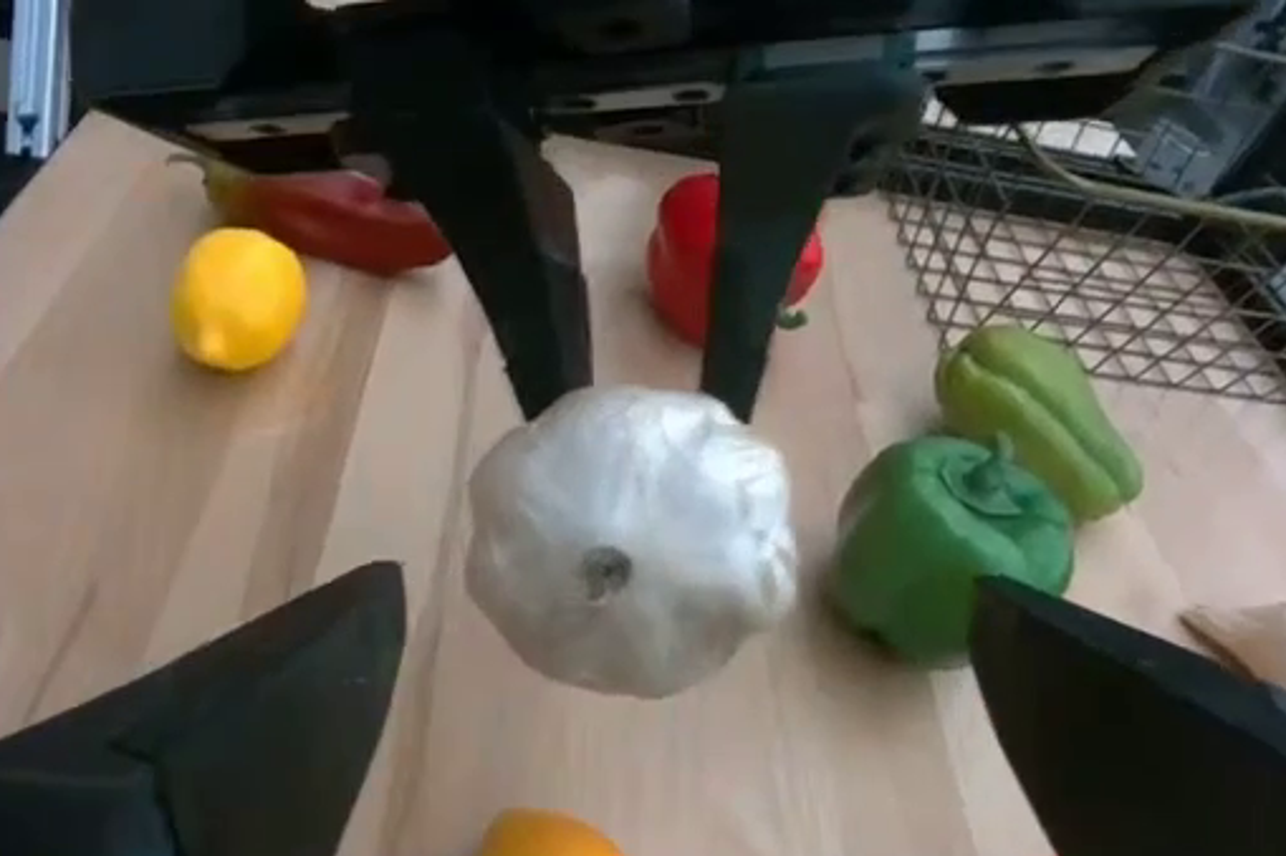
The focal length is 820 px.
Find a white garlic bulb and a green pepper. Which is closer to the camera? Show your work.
White garlic bulb: at (632, 559), depth ≈ 10.7 cm
Green pepper: at (953, 518), depth ≈ 26.9 cm
Comparison: 10.7 < 26.9
Closer: white garlic bulb
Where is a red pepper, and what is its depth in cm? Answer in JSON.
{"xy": [683, 236], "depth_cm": 38.6}
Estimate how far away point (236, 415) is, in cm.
33.4
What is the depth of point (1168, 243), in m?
0.59
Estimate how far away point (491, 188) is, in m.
0.13
